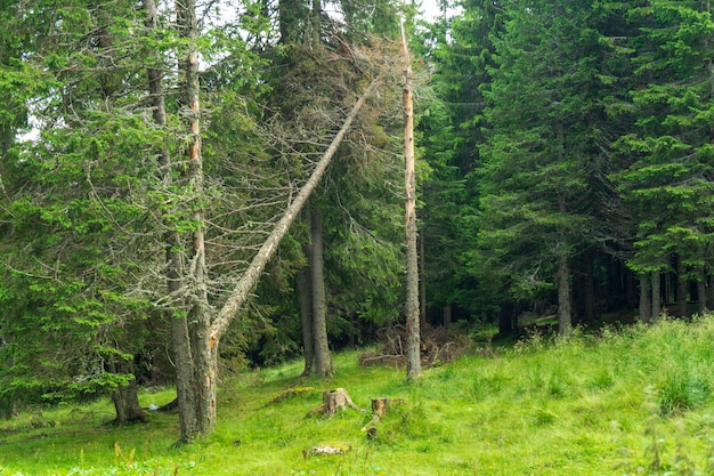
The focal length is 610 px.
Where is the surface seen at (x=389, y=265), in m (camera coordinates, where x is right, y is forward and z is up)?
(1.00, 18.78, -0.84)

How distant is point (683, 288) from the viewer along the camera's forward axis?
730 inches

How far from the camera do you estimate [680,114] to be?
648 inches

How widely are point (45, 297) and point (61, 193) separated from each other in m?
1.93

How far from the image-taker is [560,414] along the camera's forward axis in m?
8.59

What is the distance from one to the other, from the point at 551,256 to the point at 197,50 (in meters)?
12.9

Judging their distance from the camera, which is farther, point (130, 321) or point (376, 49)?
point (376, 49)

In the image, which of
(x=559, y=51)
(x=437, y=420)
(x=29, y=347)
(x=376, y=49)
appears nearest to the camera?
(x=437, y=420)

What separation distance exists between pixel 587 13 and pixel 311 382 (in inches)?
571

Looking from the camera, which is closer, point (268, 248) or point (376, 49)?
point (268, 248)

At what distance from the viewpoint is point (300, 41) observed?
1736 centimetres

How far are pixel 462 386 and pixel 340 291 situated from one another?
31.4ft

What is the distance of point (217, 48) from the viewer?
11508mm

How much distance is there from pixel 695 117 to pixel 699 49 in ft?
6.23

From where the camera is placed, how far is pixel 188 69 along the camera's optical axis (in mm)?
11430

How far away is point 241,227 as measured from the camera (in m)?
13.2

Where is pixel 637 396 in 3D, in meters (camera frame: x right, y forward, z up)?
(3.87, 8.44, -2.19)

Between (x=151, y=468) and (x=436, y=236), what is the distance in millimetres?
19462

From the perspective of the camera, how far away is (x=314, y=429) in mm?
10320

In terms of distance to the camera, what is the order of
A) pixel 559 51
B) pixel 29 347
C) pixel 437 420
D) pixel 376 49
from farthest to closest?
pixel 559 51
pixel 376 49
pixel 29 347
pixel 437 420

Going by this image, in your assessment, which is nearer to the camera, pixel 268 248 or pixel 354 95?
pixel 268 248

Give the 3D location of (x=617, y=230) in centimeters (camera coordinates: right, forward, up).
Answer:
(814, 1906, 25)

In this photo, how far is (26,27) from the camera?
11781mm
